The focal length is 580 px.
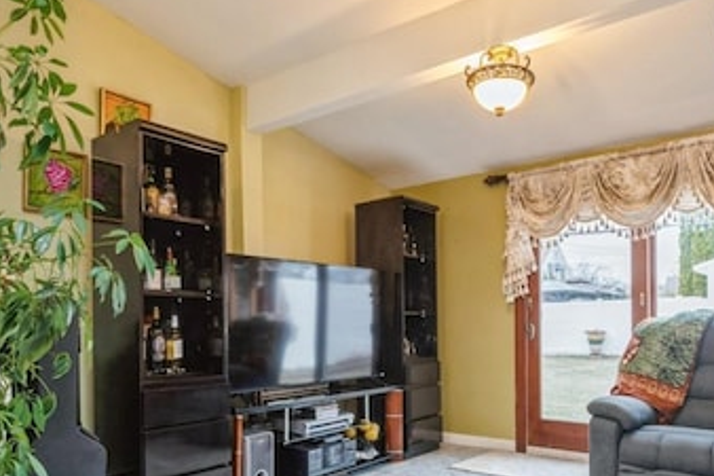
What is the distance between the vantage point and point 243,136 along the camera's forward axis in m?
4.00

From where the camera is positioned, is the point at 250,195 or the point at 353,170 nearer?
the point at 250,195

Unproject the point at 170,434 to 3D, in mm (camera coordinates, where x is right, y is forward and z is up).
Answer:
(-916, 2884, -989)

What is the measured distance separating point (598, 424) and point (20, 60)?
2704mm

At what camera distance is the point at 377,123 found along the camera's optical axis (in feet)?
13.9

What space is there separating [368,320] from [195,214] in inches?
55.1

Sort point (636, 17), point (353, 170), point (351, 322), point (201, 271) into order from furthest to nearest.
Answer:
point (353, 170)
point (351, 322)
point (201, 271)
point (636, 17)

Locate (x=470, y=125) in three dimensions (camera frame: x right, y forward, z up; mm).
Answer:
(803, 4067, 753)

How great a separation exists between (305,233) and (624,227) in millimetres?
2259

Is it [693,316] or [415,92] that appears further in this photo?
[415,92]

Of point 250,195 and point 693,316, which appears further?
point 250,195

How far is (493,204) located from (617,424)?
222 cm

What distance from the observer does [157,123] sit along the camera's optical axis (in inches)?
134

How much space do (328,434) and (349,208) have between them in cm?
189

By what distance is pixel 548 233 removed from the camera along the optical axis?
13.5 ft

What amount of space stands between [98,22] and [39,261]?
88.9 inches

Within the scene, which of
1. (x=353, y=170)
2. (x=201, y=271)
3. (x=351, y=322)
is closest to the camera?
(x=201, y=271)

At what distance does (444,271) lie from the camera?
479 centimetres

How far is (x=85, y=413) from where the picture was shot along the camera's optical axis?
10.1ft

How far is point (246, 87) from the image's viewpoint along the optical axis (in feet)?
13.2

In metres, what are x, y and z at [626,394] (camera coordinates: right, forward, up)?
(1.52, 3.02, -0.88)

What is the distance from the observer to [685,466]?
7.89ft

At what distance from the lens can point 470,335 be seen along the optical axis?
4560mm
